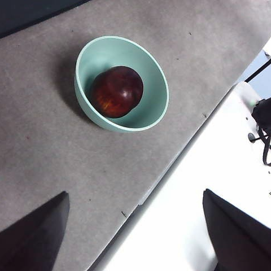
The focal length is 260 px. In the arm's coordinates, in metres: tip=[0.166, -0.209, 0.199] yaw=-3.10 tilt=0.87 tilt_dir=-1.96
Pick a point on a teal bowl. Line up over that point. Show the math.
Teal bowl: pixel (150, 115)
Spot straight below the gripper: (62, 225)
Gap right in the picture: about 0.085 m
Gap up in the picture: about 0.130 m
Picture right, in the arm's axes = (cos(yaw), sin(yaw)) = (cos(-3.10), sin(-3.10)) = (-0.999, -0.042)
Picture up, in the arm's axes = (-sin(yaw), cos(yaw)) = (0.042, -0.999)
Move = gap right * picture right + gap up * picture up = 0.085 * (-0.999, -0.042) + 0.130 * (0.042, -0.999) = (-0.079, -0.133) m
Goal = tip + move = (0.166, -0.209) + (-0.079, -0.133) = (0.087, -0.342) m
Distance to move = sqrt((-0.079)^2 + (-0.133)^2) = 0.155 m
Lined up before the move (within 0.02 m)? 0.155 >= 0.02, so no
